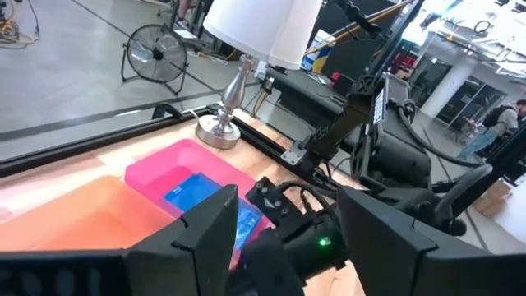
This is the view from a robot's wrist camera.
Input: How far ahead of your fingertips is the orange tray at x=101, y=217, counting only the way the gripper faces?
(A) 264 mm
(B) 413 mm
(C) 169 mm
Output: A
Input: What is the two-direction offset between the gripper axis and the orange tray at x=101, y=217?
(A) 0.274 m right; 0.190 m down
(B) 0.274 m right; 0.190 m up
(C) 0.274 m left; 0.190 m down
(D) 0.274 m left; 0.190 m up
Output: C
